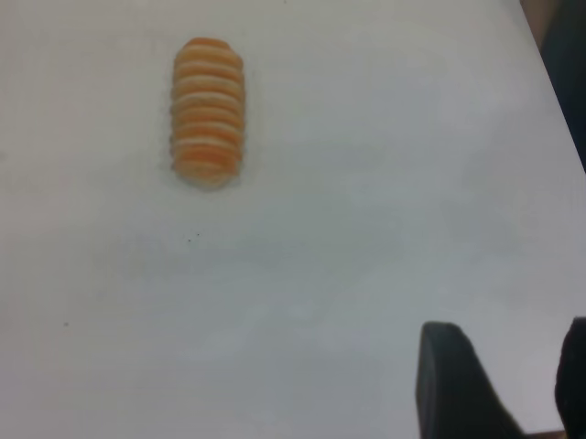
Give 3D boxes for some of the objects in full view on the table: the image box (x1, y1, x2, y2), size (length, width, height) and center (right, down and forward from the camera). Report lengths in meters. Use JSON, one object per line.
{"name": "orange ridged bread roll", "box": [171, 37, 244, 187], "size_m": [0.136, 0.060, 0.044], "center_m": [-0.073, -0.091, 0.488]}

